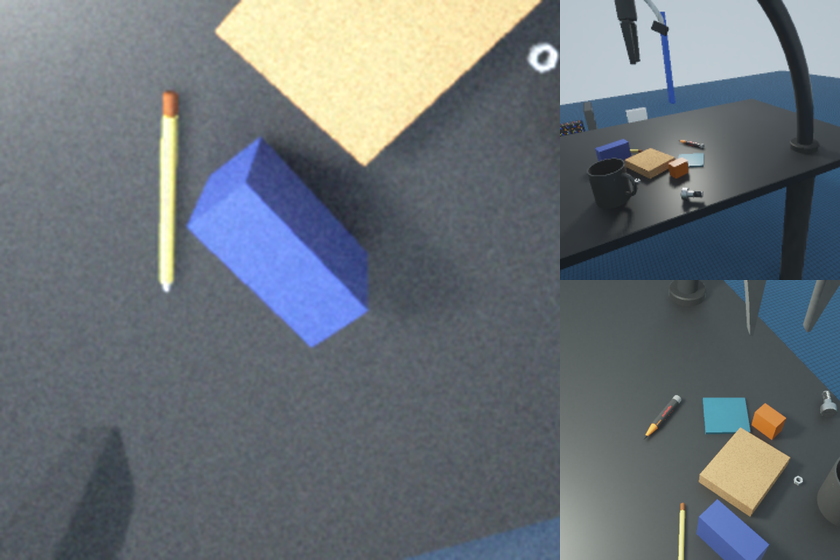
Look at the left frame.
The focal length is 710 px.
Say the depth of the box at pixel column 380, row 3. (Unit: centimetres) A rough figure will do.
About 33 cm.
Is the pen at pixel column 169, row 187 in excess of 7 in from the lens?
yes
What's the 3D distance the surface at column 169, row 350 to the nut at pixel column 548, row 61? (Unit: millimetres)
I'd say 301 mm.
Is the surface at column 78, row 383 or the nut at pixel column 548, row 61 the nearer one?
The nut at pixel column 548, row 61 is in front.
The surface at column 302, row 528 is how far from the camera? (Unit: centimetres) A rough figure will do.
The depth is 58 cm.
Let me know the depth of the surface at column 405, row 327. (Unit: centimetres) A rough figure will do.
Close to 46 cm.
